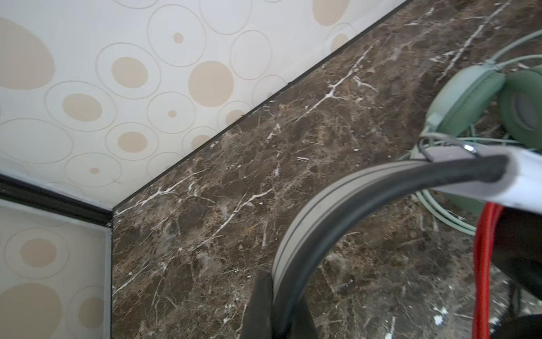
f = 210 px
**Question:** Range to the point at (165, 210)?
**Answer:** ~50.9 cm

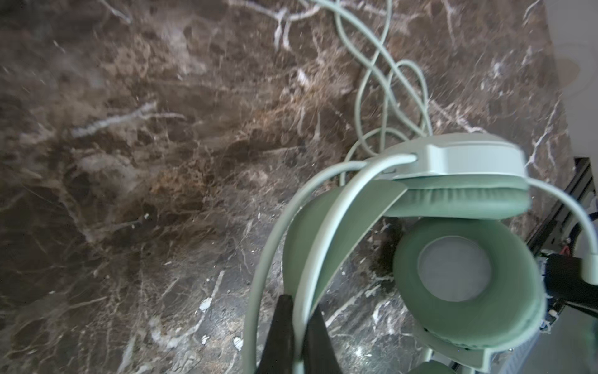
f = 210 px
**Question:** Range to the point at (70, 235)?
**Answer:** ~12.1 cm

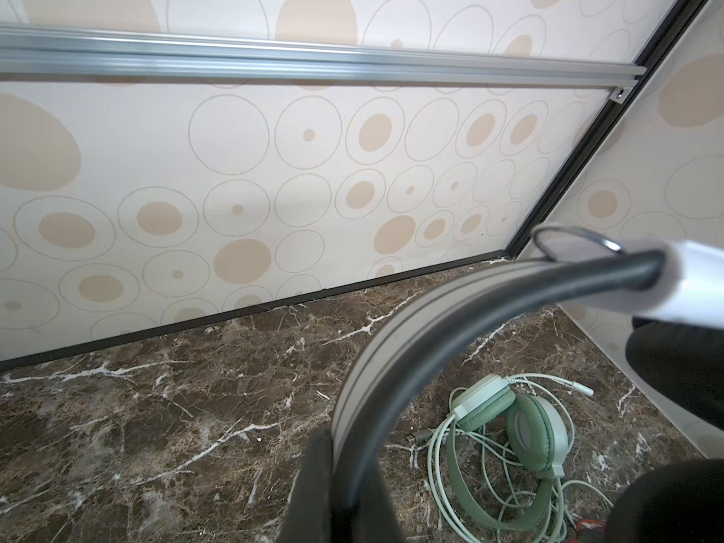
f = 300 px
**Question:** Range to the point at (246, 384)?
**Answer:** ~50.3 cm

